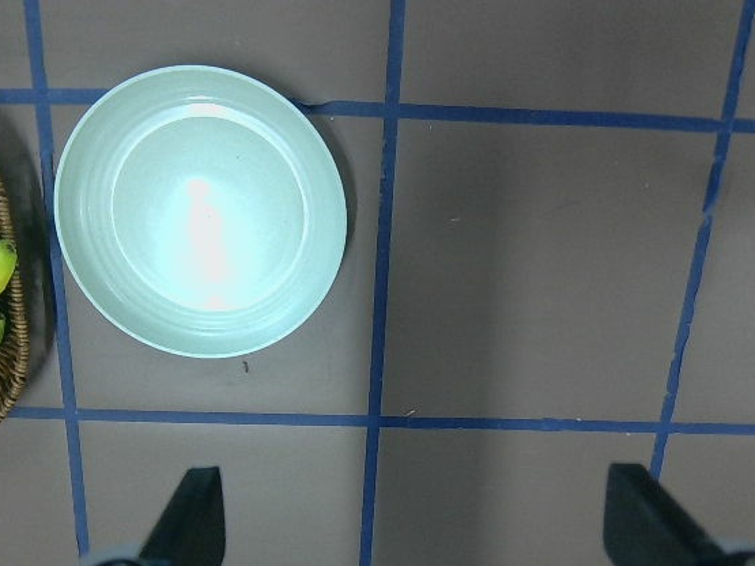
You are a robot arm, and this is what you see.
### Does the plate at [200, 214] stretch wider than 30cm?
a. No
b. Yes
a

